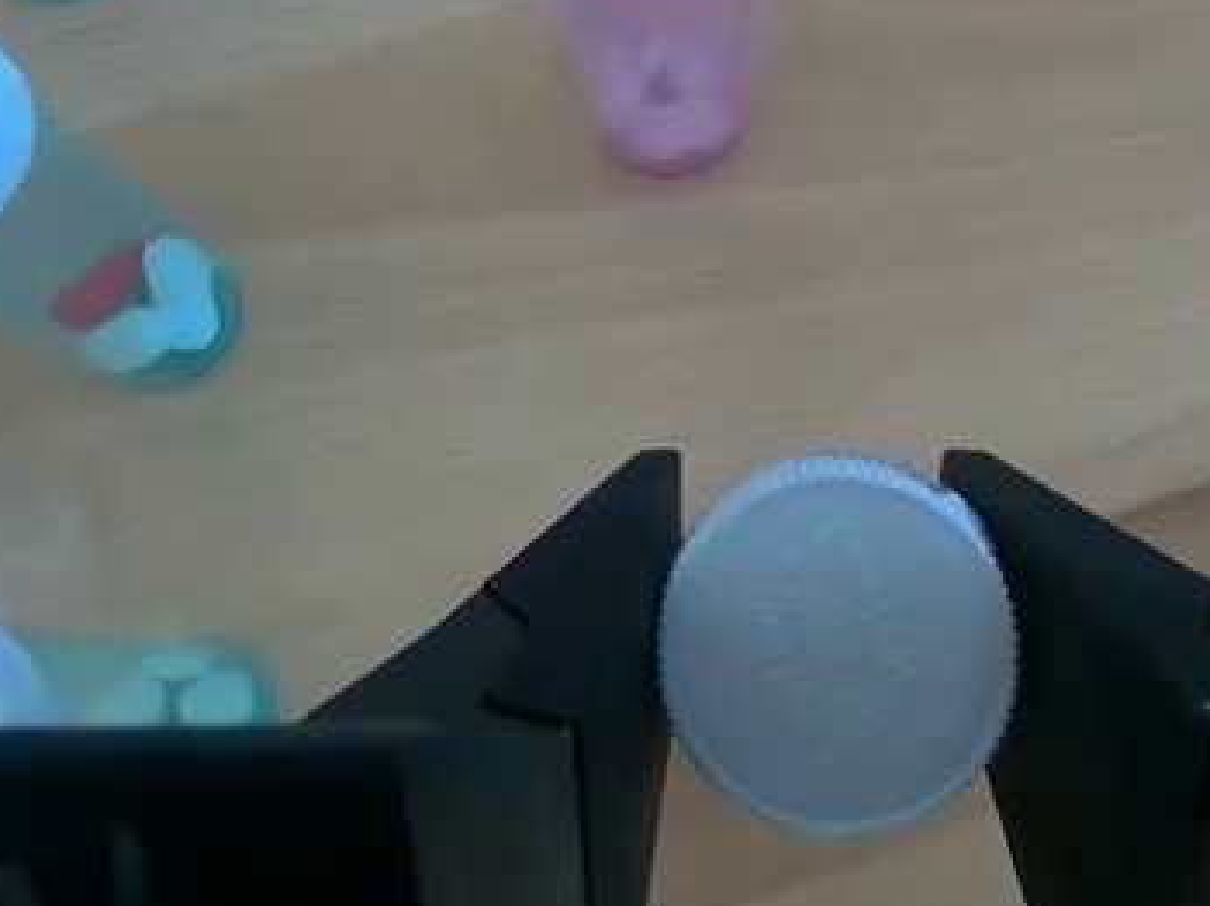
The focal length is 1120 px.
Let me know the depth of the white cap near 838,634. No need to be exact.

Roughly 3 in.

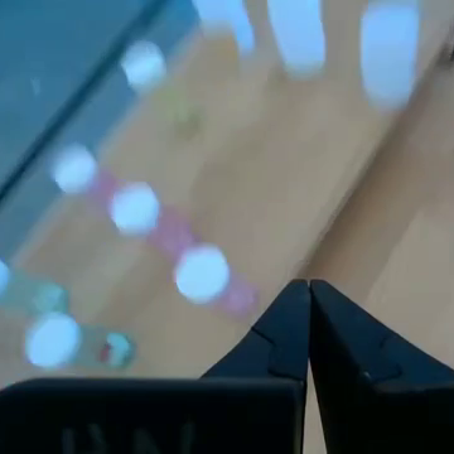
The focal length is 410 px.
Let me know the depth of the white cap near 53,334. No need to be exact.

Roughly 8 in.

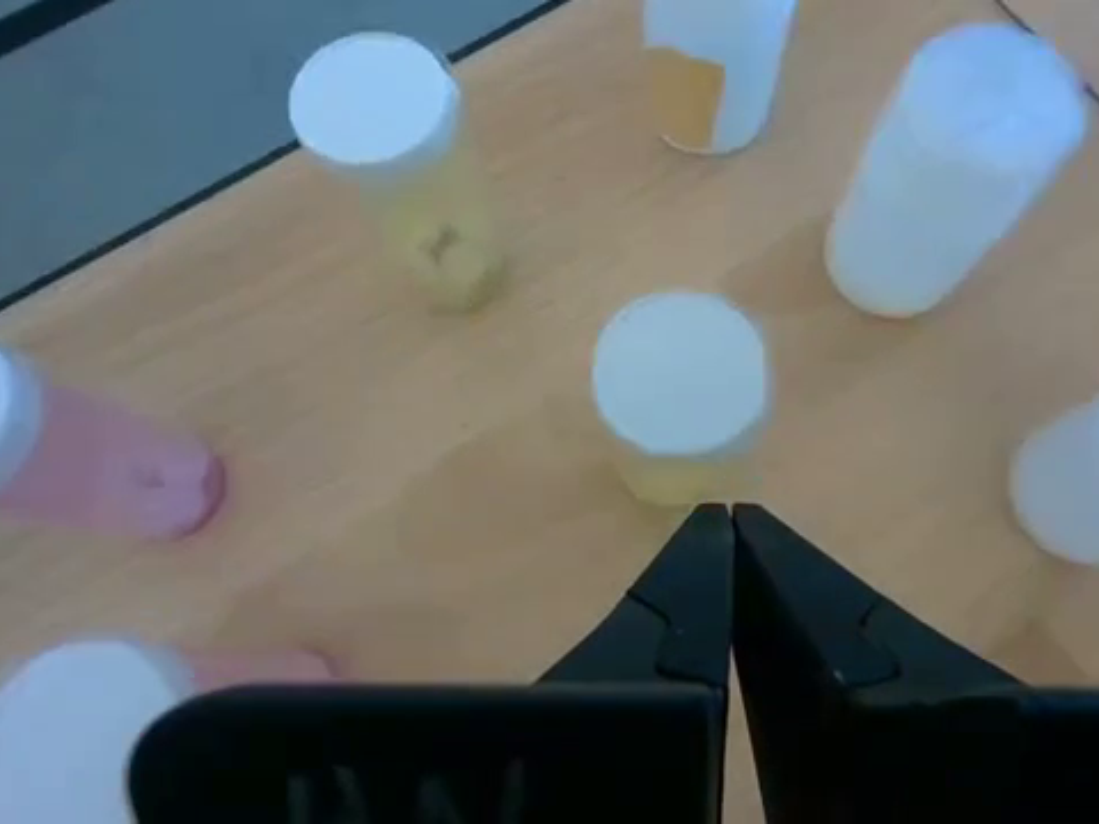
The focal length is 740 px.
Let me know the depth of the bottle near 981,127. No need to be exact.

Roughly 5 in.

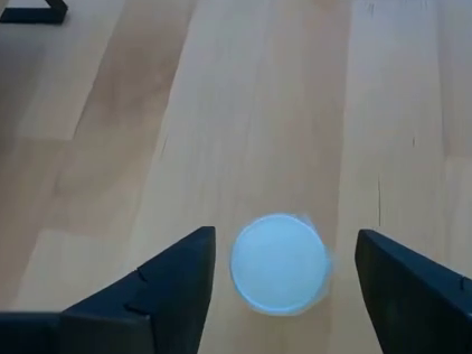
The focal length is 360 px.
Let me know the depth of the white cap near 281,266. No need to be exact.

Roughly 4 in.

